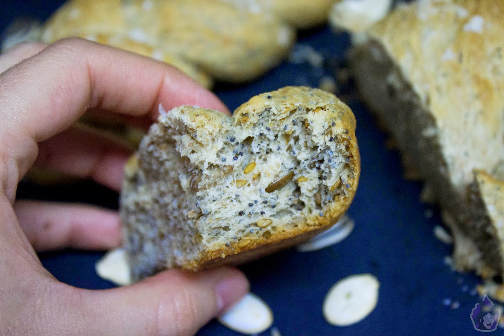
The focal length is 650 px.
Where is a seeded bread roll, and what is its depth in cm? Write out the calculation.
Pixel: (237, 179)
Edges: (124, 226), (354, 133)
Span in pixels = sqrt((354 - 124)**2 + (226 - 133)**2) = 248 px
Real span ~ 7.5 cm
Depth = focal length * real span / span in pixels = 650 * 7.5 / 248 = 19.7 cm
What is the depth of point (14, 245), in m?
0.183
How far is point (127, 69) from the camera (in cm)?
22.4
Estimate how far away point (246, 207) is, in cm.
19.5
